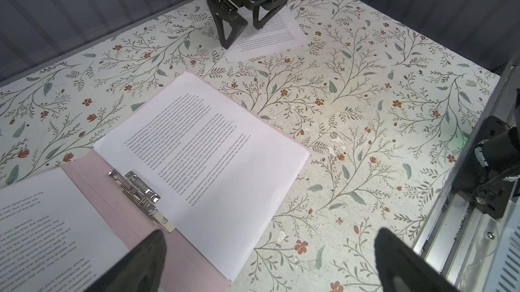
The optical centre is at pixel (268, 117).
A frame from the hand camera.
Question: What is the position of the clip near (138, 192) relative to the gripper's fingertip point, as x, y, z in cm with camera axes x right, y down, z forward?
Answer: (-19.9, 5.3, 22.8)

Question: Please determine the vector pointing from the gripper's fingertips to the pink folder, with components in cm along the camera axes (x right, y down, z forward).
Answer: (-9.9, 14.7, 18.1)

